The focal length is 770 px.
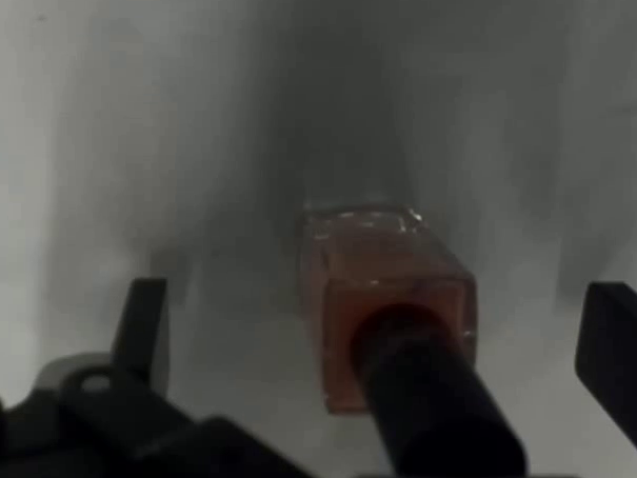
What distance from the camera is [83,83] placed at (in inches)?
6.33

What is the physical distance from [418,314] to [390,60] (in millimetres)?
63

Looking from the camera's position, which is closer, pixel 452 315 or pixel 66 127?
pixel 452 315

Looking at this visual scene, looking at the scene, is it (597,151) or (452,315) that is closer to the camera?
(452,315)

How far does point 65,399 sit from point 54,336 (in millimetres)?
72

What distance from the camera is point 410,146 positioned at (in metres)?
0.173

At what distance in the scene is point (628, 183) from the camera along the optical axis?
0.594 feet

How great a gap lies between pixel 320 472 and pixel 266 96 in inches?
3.68

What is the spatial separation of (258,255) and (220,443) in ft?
0.279

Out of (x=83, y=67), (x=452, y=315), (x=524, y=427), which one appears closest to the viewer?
(x=452, y=315)

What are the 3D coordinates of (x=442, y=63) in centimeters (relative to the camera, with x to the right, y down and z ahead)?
(2.6, -3.8, 16.9)

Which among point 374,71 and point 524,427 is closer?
point 374,71

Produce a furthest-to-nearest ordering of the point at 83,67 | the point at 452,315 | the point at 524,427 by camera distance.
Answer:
the point at 524,427
the point at 83,67
the point at 452,315

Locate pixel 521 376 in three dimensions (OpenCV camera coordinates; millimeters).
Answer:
(48, 32, 192)

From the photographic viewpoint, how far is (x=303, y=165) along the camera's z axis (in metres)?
0.172

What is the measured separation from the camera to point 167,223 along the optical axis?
17.2cm

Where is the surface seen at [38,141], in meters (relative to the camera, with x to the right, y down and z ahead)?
(-0.061, -0.021, 0.163)

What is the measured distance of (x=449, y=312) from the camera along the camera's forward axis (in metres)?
0.134

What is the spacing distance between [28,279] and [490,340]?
108 mm

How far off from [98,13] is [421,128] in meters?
0.074

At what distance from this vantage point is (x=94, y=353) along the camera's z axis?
0.174 metres

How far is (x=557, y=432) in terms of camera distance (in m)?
0.198

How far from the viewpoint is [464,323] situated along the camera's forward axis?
0.447ft
